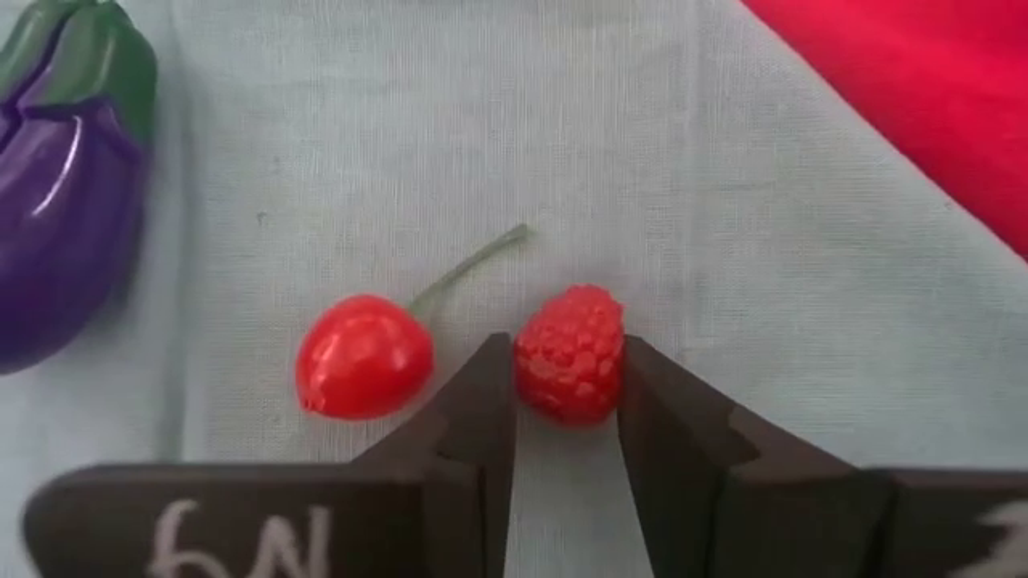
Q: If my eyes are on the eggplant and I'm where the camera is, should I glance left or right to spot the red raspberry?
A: right
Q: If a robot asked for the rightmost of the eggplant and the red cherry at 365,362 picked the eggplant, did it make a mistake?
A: yes
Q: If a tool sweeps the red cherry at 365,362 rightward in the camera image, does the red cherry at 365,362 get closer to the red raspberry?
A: yes
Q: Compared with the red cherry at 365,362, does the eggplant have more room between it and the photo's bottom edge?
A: yes
